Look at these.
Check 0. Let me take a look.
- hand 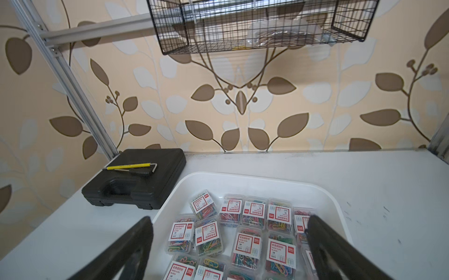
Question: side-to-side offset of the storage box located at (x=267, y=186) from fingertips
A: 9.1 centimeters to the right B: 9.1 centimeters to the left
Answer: A

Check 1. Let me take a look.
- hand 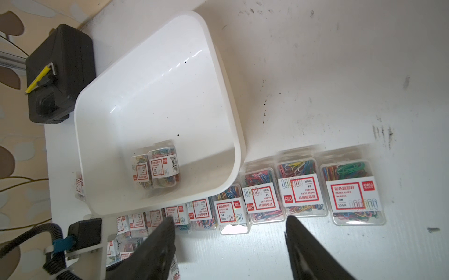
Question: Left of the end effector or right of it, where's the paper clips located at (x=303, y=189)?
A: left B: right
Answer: B

